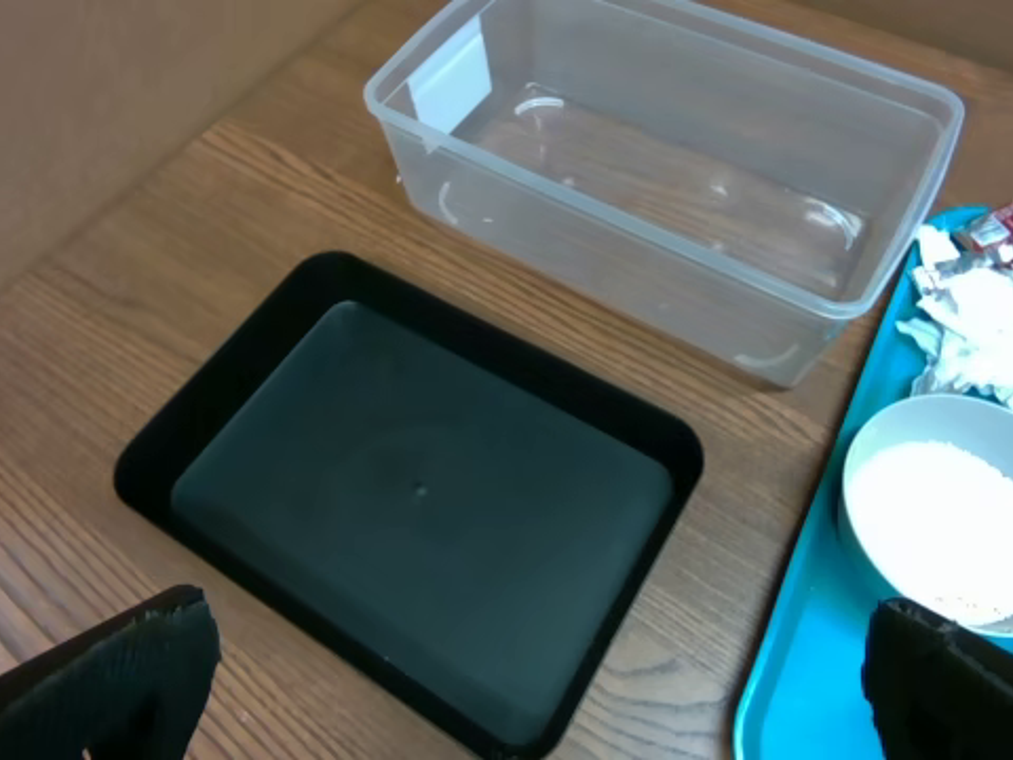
### Would you mind estimating how wide the black tray seen at 429,486 is?
Options: 7.1 centimeters | 19.2 centimeters | 31.6 centimeters | 11.7 centimeters
19.2 centimeters

### Distance of the smooth teal tray seen at 805,718 from the lens?
Options: 55.1 centimeters | 32.5 centimeters | 11.3 centimeters | 19.2 centimeters
32.5 centimeters

### What's the span of the black tray seen at 429,486 along its longest direction?
Options: 27.2 centimeters | 42.8 centimeters | 10.9 centimeters | 17.2 centimeters
27.2 centimeters

